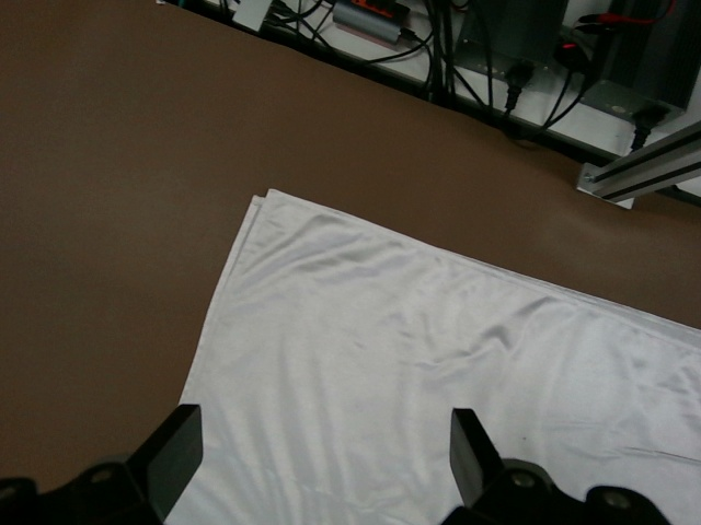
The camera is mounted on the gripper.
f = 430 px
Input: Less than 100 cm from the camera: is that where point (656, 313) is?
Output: yes
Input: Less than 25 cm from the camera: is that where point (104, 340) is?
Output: no
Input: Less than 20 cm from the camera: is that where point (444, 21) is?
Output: no
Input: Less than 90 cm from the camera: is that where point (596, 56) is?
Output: yes
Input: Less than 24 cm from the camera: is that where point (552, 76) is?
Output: no
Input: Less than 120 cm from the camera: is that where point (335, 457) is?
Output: yes
